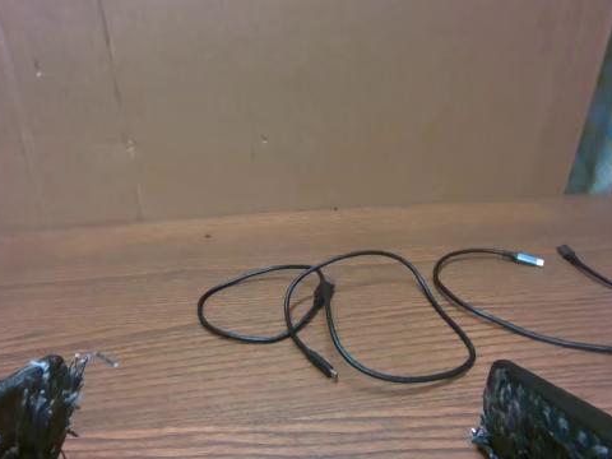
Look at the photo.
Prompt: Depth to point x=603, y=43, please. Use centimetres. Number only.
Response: 57.6

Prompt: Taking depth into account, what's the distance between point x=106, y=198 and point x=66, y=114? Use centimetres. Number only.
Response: 12.8

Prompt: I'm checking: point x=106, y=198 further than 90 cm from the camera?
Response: nope

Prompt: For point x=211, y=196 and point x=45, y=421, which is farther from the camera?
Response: point x=211, y=196

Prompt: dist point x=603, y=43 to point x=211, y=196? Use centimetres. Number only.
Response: 58.5

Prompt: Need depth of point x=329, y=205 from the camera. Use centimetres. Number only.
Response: 64.1

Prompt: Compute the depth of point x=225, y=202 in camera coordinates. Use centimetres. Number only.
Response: 62.2

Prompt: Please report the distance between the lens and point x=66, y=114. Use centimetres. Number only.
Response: 54.9

